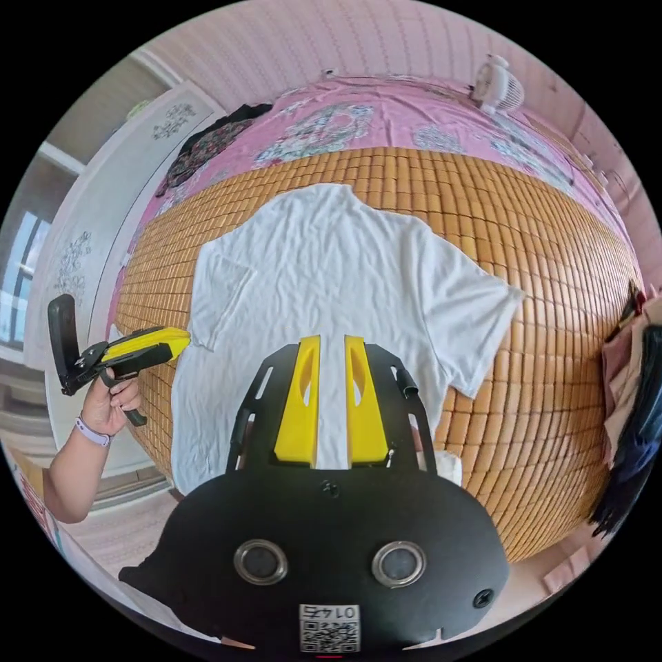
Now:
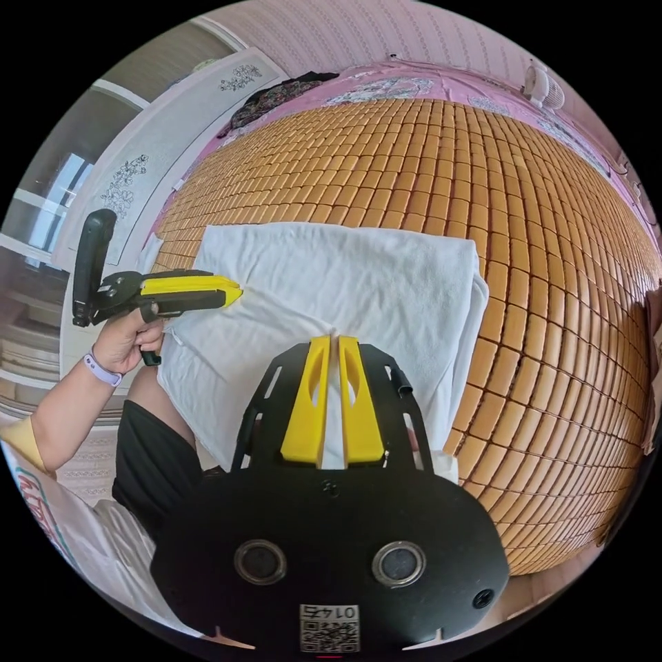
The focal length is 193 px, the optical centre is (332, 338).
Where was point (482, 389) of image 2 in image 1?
hidden
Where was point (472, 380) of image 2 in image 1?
hidden
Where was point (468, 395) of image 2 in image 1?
hidden
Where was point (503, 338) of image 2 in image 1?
hidden
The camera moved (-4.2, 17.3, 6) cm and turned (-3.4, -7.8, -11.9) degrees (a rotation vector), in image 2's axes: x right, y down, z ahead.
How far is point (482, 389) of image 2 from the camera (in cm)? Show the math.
Match in image 1: hidden, so can't triangulate
Depth ≈ 13.4 cm
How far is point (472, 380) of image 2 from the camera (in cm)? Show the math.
Match in image 1: hidden, so can't triangulate
Depth ≈ 13.9 cm
